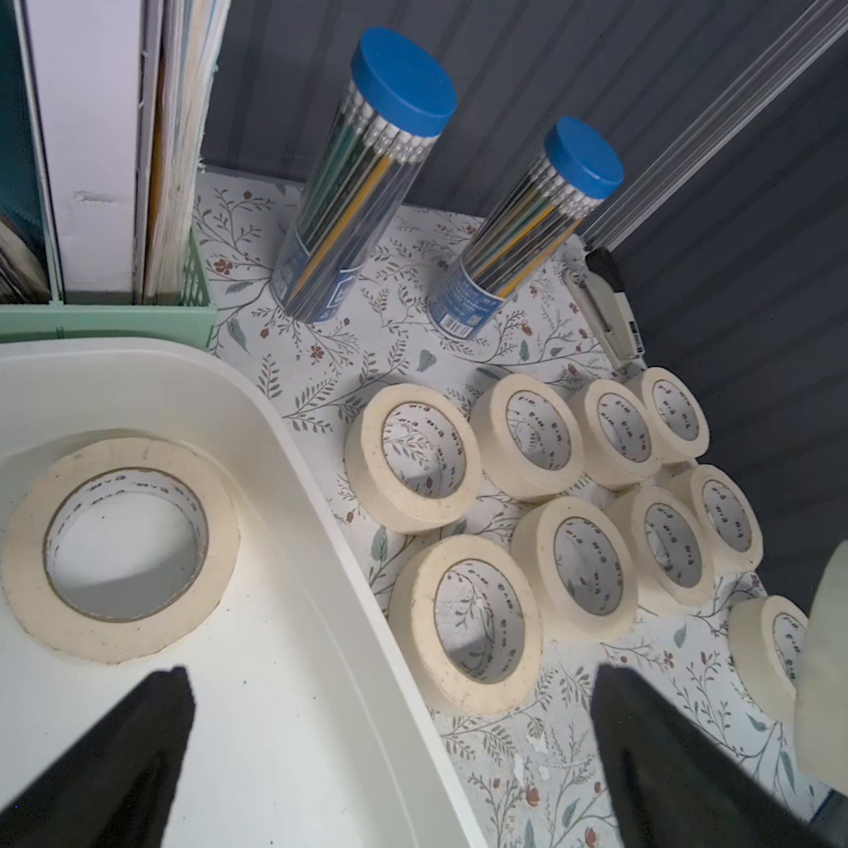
For alignment with the roll at (464, 616), is a left correction of the hand required? No
Moving forward 30cm along where it's aimed, does the hand stay short of the roll at (464, 616)? No
